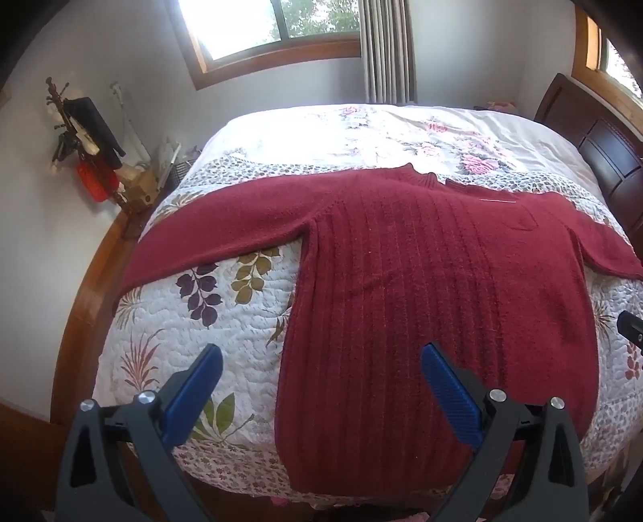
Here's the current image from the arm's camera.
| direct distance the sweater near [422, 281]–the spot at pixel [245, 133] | 1179 millimeters |
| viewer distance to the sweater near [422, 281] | 256 millimeters |
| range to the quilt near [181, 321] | 278 millimeters |
